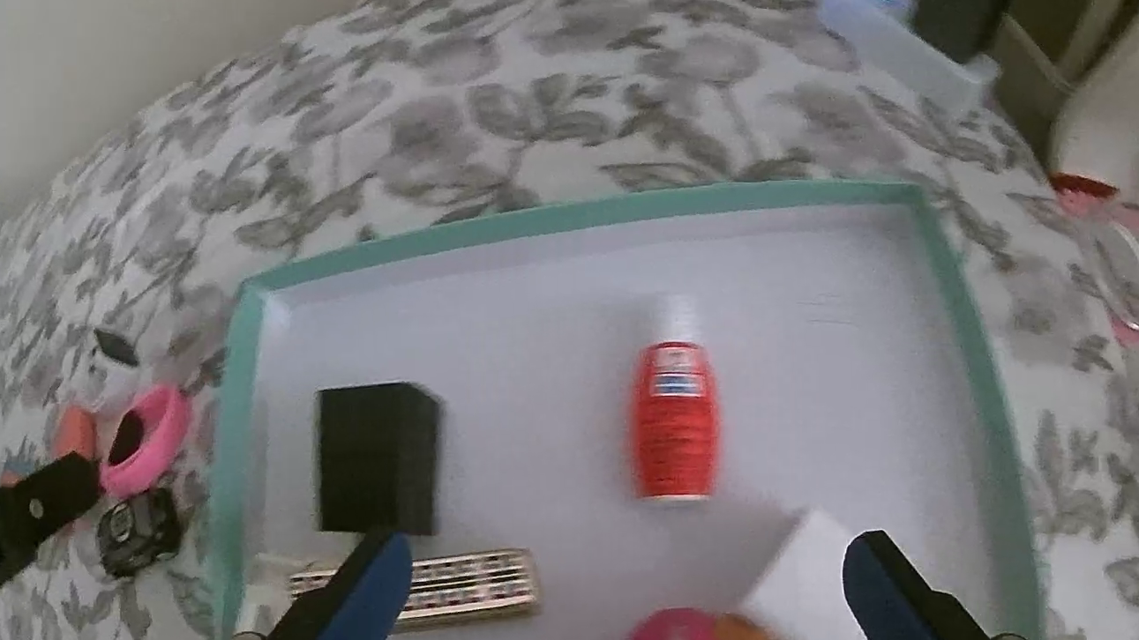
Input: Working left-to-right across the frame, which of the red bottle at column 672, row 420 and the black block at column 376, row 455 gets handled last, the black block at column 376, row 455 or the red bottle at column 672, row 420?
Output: The red bottle.
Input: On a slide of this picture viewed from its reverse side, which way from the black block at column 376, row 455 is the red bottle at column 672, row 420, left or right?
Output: Left.
